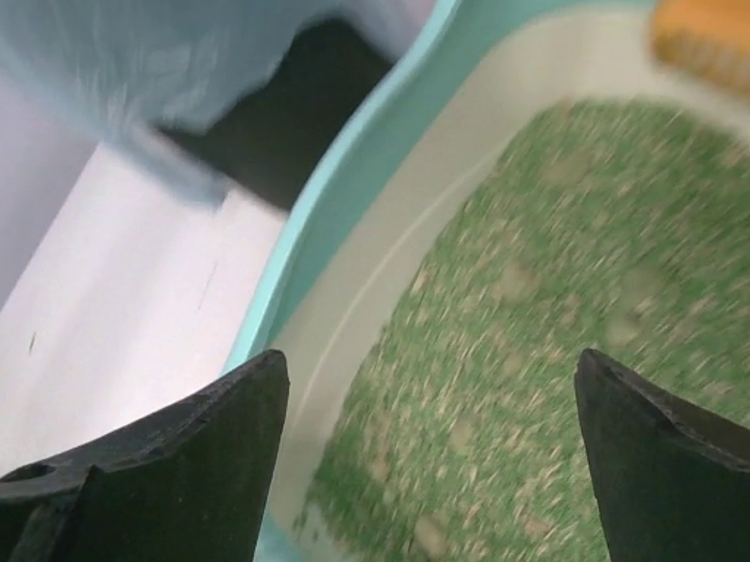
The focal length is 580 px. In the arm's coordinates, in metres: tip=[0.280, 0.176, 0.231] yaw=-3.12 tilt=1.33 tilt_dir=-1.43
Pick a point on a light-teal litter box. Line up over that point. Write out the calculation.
Light-teal litter box: pixel (536, 27)
Where the gripper would land: (586, 459)
Gap right in the picture ≈ 0.010 m (as if seen from straight overhead; perspective puts the point's pixel left of the landing spot)
Gap up in the picture ≈ 0.257 m
Picture right, in the arm's axes = (cos(yaw), sin(yaw)) = (cos(-3.12), sin(-3.12)) = (-1.000, -0.022)
Picture up, in the arm's axes = (-sin(yaw), cos(yaw)) = (0.022, -1.000)
Move = gap right × picture right + gap up × picture up = 0.010 × (-1.000, -0.022) + 0.257 × (0.022, -1.000) = (-0.004, -0.257) m
New position = tip + move = (0.280, 0.176) + (-0.004, -0.257) = (0.276, -0.081) m
Distance to move = √((-0.004)² + (-0.257)²) = 0.257 m
Lined up before the move (within 0.02 m)? 0.257 ≥ 0.02, so no
